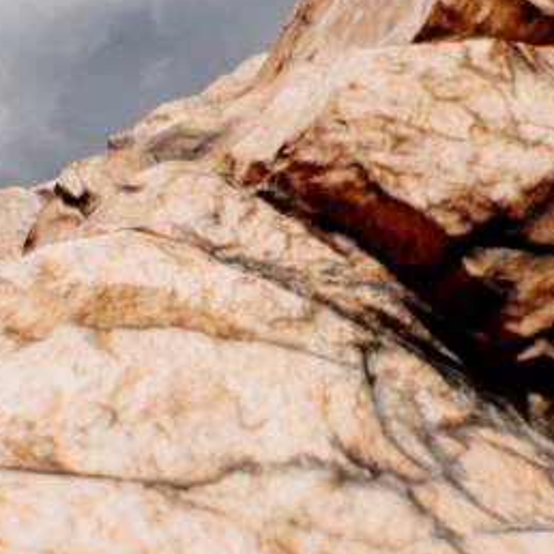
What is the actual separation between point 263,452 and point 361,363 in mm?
3428

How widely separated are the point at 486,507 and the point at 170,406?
467cm

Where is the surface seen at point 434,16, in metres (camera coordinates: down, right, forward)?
(-6.19, 3.54, 17.07)

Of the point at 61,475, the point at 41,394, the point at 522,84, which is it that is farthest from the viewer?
the point at 522,84

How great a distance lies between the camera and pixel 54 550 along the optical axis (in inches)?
253

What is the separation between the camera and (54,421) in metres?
8.53

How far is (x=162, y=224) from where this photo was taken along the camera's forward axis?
13.7m

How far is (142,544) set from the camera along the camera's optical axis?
708cm

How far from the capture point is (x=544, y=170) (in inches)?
523

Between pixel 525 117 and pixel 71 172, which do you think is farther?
pixel 71 172

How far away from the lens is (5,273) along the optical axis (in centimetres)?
1017

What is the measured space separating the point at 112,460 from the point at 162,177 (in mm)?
8581

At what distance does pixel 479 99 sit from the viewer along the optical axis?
14.2m

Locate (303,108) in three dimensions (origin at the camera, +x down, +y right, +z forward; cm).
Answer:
(-369, 45, 1526)

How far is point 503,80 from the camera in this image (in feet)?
47.6

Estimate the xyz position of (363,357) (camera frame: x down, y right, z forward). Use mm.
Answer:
(1402, 1388, 12526)

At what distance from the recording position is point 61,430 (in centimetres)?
842

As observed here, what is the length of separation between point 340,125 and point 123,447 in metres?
8.17

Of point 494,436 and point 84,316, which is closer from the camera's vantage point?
point 84,316

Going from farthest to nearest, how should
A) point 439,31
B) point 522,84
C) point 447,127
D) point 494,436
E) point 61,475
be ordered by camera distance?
point 439,31 → point 522,84 → point 447,127 → point 494,436 → point 61,475

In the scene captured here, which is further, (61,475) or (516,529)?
(516,529)

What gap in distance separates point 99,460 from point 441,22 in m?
13.5

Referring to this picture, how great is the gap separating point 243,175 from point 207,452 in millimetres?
7961
